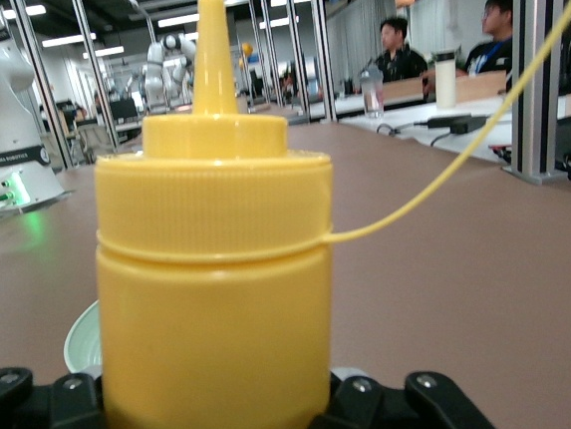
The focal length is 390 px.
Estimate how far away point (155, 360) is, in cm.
8.5
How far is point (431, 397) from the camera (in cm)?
9.5
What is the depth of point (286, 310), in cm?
8.8
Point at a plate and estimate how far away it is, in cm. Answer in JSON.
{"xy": [83, 355], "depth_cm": 29.2}
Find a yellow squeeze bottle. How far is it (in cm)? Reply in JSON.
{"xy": [213, 218], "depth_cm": 8.1}
